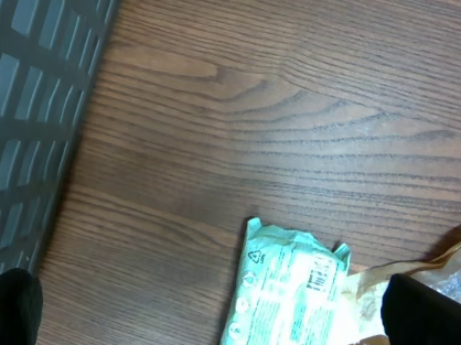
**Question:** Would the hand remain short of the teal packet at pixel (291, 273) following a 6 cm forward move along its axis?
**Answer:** Yes.

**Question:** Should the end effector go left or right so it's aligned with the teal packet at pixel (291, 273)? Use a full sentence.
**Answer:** In this image, the teal packet at pixel (291, 273) sits on the gripper's right.

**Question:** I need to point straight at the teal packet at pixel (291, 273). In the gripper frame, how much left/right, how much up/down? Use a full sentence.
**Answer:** It's 6.2 cm right and 11.2 cm down in the gripper's frame.

